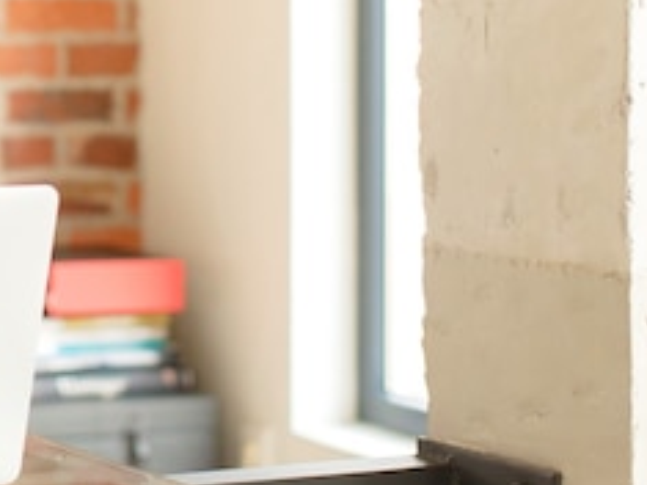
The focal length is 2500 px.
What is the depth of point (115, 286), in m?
4.266
